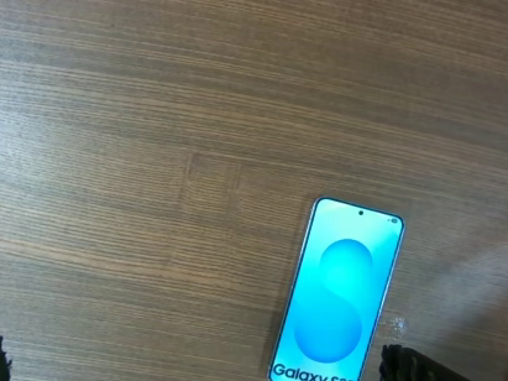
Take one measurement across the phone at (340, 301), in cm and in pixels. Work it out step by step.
True size ≈ 7.0 cm
Opposite edges: (292, 288), (380, 312)
Size in pixels = √((380 - 292)² + (312 - 288)²) = 91 px
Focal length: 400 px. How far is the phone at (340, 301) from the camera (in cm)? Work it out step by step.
Depth = focal length · true size / size in pixels = 400 · 7.0 / 91 = 30.8 cm
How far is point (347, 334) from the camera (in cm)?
30.1
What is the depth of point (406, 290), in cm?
31.0
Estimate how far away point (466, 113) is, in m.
0.30
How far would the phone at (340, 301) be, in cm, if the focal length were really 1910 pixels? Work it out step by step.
Depth = focal length · true size / size in pixels = 1910 · 7.0 / 91 = 146.9 cm
